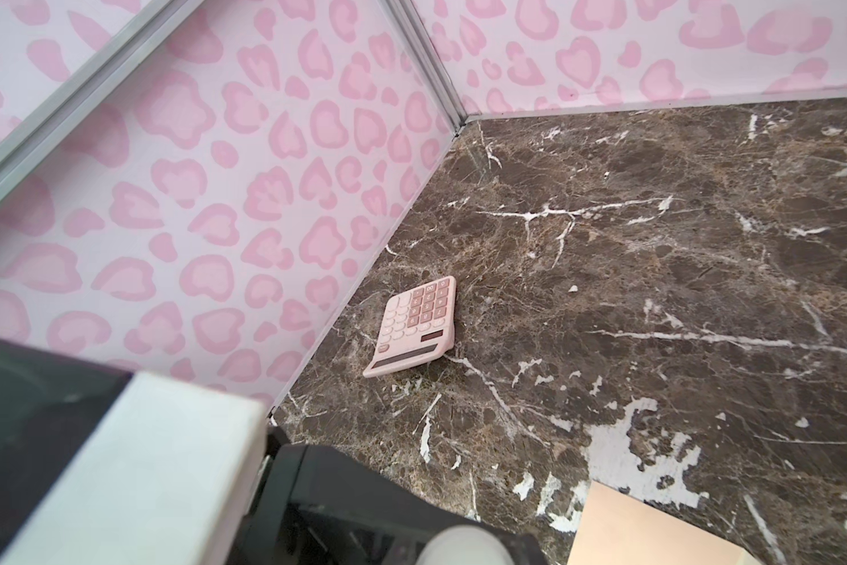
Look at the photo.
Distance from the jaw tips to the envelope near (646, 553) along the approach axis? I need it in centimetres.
12.3 cm
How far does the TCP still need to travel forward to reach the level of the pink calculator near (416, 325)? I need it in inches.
15.3 in
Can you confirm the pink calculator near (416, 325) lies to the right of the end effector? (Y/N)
N
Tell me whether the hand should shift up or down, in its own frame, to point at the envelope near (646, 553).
down
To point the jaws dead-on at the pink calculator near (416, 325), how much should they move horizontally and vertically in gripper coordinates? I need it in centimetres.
5.7 cm left and 16.9 cm down
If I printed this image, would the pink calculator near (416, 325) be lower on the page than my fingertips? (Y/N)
N
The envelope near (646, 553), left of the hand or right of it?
right
